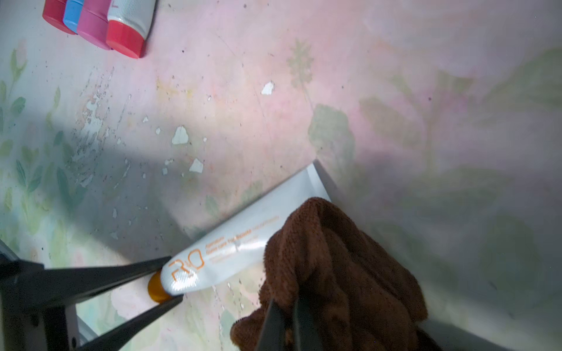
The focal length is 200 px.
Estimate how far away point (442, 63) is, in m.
0.124
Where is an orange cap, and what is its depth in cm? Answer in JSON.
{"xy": [126, 40], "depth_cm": 20.0}
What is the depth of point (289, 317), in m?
0.072
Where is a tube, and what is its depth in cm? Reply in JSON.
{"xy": [231, 247], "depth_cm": 15.3}
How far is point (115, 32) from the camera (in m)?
0.197
